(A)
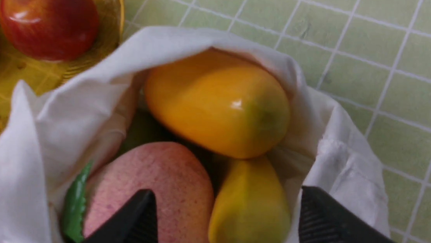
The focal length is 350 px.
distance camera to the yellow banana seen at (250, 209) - 6.6 inches.
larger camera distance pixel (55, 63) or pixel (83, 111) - Pixel (55, 63).
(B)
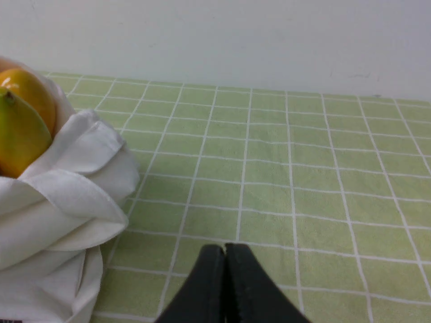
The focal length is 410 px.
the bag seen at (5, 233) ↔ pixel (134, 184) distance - 3.6 inches.
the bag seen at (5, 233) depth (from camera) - 7.9 inches.
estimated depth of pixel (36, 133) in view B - 9.5 inches.
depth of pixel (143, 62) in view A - 7.1 inches.
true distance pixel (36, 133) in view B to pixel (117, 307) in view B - 5.4 inches.
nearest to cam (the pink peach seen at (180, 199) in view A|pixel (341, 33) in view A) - The pink peach seen at (180, 199) in view A.
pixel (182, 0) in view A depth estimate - 12.9 inches.
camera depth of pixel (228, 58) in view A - 7.7 inches.
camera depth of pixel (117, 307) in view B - 11.5 inches.
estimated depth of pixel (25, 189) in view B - 7.8 inches.
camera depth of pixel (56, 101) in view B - 11.3 inches.
